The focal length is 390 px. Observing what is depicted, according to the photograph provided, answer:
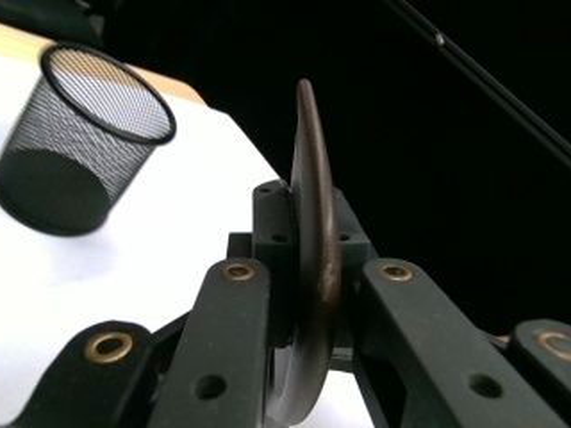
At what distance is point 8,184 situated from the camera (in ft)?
0.769

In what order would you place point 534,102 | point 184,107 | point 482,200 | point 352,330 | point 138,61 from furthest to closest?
point 138,61 → point 482,200 → point 534,102 → point 184,107 → point 352,330

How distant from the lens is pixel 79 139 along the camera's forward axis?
21.5 centimetres

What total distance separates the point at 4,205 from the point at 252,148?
0.418 metres

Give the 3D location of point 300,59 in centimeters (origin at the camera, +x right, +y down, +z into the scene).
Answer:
(5.0, -53.0, 132.7)

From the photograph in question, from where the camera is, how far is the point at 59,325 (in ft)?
0.715

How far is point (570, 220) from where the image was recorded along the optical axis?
991mm

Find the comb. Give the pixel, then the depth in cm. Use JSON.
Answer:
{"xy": [314, 222], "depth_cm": 8.1}

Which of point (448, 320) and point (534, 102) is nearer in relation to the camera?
point (448, 320)

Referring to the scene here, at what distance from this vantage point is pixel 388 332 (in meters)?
0.066

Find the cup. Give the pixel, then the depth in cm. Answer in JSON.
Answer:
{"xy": [75, 145], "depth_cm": 21.7}

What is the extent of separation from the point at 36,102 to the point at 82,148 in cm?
3.7

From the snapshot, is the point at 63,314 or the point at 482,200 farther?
the point at 482,200

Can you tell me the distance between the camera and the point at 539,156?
1.011 m

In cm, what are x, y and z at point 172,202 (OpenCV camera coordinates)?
(-11.2, -1.2, 37.6)

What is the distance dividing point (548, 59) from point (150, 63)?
128.0 centimetres

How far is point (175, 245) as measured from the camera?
1.112 feet

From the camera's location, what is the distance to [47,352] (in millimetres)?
203

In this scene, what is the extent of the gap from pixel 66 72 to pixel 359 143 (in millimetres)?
1079
